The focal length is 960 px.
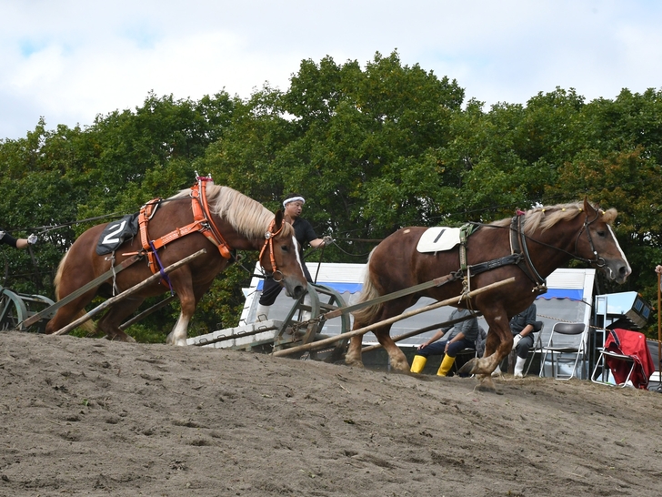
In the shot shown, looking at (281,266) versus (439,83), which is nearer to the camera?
(281,266)

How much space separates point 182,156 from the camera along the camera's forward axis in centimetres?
3790

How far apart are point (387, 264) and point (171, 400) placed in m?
5.02

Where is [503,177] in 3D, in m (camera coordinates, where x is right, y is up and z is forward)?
(4.98, 2.04, 27.71)

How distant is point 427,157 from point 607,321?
1142 centimetres

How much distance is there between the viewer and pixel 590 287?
57.6ft

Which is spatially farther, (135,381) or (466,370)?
(466,370)

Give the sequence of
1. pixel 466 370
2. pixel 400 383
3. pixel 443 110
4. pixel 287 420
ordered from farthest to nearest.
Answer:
pixel 443 110 > pixel 466 370 > pixel 400 383 > pixel 287 420

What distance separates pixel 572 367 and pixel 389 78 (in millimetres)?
16485

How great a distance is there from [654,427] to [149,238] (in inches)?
219

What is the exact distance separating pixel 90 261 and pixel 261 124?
72.4 ft

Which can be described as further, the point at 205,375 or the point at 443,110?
the point at 443,110

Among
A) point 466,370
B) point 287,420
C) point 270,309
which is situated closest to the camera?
point 287,420

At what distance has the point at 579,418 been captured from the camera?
952cm

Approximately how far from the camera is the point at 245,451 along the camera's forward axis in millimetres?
6044

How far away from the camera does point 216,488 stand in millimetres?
5243

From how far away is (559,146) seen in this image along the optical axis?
3075 centimetres

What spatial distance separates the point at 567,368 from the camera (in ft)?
56.8

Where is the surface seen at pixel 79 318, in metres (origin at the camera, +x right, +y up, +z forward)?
(-2.68, -0.74, 10.22)

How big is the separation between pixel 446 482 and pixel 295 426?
127cm

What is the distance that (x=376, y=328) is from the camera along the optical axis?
10411 mm

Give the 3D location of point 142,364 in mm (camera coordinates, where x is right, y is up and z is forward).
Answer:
(-1532, -941, 7785)

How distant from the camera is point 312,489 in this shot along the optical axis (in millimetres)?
5500
